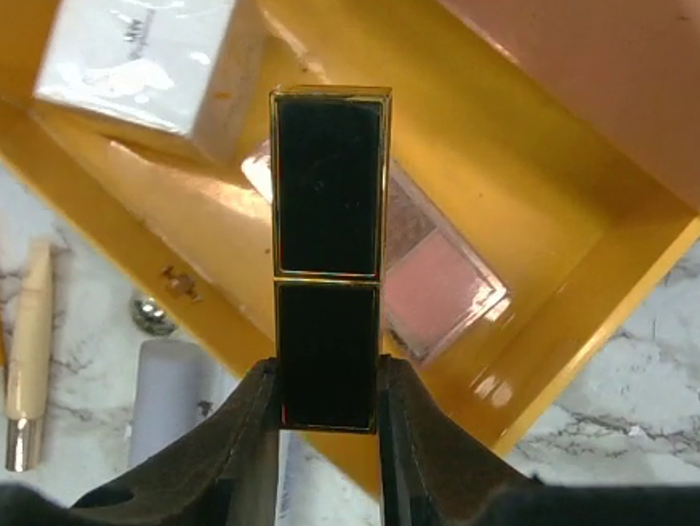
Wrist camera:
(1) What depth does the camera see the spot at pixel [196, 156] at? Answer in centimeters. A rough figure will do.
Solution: 23 centimeters.
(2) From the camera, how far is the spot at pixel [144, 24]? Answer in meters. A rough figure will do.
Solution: 0.21 meters.
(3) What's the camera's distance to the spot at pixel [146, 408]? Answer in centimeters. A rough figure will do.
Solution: 32 centimeters.
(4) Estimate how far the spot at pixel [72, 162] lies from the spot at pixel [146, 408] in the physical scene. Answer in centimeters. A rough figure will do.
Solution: 14 centimeters.
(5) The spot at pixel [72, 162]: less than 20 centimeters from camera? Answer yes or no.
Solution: No.
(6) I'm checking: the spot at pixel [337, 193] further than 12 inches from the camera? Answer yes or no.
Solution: No.
